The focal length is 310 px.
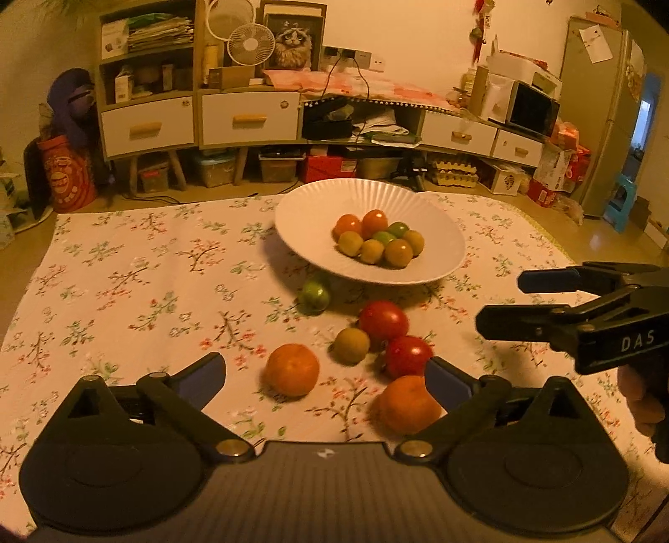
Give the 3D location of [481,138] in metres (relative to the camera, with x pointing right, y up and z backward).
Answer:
(0.780, 0.739, -1.288)

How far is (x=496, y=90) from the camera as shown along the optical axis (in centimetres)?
113.2

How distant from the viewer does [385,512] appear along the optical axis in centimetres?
4.0

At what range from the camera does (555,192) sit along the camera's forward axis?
1504 millimetres

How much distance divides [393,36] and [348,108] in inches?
21.72

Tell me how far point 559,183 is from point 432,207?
1796 millimetres

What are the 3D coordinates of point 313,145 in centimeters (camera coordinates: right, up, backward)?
(-4.8, 57.1, -117.6)

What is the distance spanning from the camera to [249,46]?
90.3 cm

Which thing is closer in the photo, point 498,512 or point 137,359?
point 498,512

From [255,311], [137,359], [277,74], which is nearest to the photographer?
[137,359]

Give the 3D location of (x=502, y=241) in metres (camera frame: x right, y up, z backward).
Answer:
(0.266, 0.067, -0.410)

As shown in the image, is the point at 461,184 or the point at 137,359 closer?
the point at 137,359

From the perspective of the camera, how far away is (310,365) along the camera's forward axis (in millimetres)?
205

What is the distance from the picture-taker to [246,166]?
1.19m

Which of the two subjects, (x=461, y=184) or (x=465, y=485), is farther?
(x=461, y=184)

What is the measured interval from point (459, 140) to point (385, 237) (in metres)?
1.27

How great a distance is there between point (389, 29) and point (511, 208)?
1190 mm

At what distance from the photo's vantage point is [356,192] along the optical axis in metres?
0.40

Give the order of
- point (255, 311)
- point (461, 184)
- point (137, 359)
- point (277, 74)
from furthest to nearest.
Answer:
point (461, 184), point (277, 74), point (255, 311), point (137, 359)

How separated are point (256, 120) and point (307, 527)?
1.19 metres

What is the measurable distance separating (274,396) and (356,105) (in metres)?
1.23

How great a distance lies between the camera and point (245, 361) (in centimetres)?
23.1

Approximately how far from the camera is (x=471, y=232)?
41.3 cm
